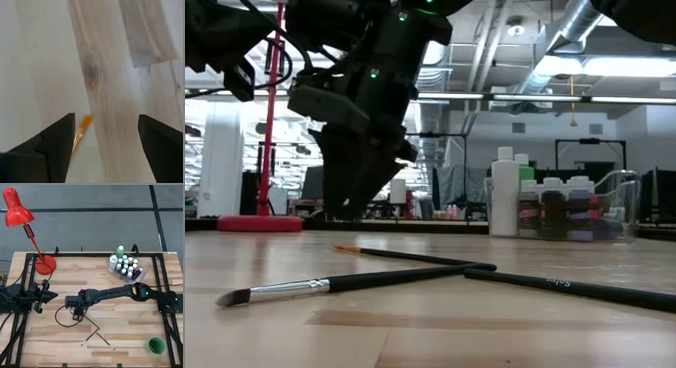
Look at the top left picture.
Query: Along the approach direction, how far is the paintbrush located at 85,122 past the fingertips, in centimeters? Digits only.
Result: 2.9
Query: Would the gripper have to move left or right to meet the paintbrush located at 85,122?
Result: left
